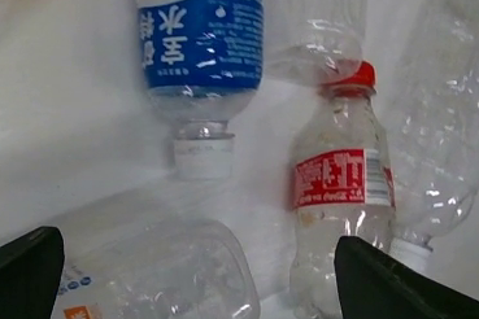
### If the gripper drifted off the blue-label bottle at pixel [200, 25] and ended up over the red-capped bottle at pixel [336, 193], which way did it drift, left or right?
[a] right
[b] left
[a] right

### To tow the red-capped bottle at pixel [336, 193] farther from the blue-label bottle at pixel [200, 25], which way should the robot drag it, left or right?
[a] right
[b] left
[a] right

